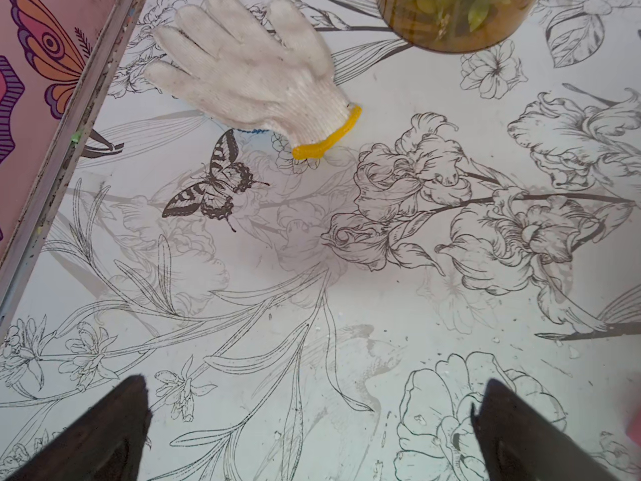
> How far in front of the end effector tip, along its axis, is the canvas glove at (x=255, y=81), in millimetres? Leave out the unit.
257
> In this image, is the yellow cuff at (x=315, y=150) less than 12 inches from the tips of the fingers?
yes
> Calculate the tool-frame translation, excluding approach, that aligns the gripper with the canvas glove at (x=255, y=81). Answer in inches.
left 2.1 and up 1.8
